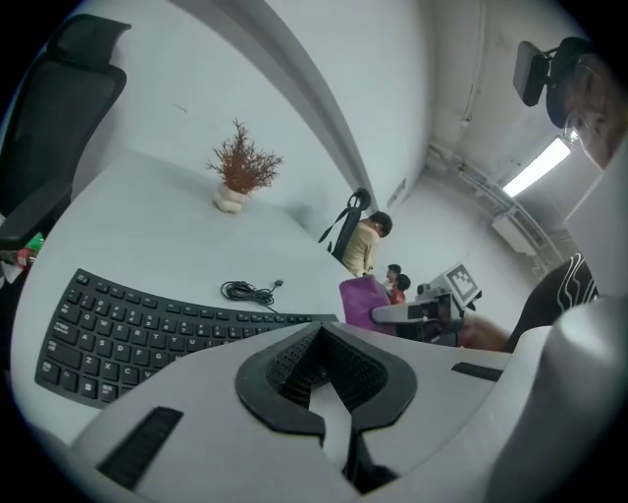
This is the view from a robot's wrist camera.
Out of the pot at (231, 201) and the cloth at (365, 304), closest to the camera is the cloth.
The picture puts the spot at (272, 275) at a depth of 0.340m.
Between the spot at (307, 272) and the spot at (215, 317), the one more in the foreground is the spot at (215, 317).
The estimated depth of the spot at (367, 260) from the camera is 1.033m.
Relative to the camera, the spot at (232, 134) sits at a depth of 0.551m.
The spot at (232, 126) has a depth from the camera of 0.524m.
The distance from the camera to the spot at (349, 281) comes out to 0.270m.
